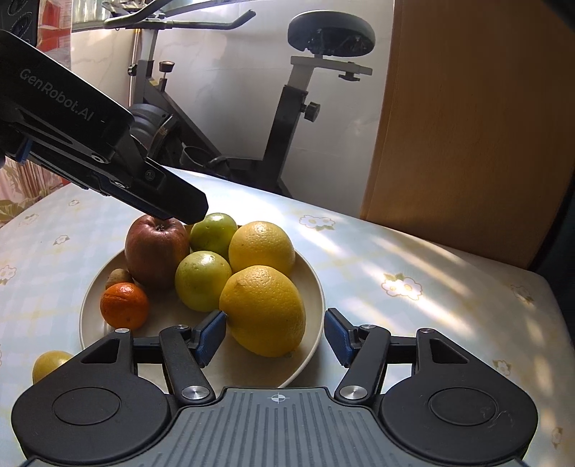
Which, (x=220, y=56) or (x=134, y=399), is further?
(x=220, y=56)

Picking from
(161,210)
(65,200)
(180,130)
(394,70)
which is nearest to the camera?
(161,210)

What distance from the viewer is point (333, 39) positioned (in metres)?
0.448

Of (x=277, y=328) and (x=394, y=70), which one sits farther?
(x=394, y=70)

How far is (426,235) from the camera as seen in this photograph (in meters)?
0.354

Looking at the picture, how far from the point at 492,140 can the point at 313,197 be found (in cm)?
83.2

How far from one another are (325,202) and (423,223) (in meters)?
0.719

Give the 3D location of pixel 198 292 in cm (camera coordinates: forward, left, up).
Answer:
(18.8, 5.6, -3.0)

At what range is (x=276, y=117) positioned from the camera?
653mm

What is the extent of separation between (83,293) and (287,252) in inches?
8.02

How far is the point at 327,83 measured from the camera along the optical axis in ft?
2.565

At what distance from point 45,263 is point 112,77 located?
115.7 cm

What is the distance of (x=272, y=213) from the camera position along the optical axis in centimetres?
34.5

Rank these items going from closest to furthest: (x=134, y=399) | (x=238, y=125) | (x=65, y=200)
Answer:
1. (x=134, y=399)
2. (x=65, y=200)
3. (x=238, y=125)

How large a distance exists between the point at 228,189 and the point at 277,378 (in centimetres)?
30.3

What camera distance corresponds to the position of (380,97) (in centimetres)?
73.8

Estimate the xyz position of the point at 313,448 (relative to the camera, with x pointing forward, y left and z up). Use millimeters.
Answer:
(40, -7, -36)

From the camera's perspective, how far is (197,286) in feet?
0.618

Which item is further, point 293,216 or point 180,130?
point 180,130

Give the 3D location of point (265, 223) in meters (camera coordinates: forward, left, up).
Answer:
(0.220, 0.009, 0.023)

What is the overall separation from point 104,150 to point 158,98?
916mm

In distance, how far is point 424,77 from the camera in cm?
23.6

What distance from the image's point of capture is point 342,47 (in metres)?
0.480
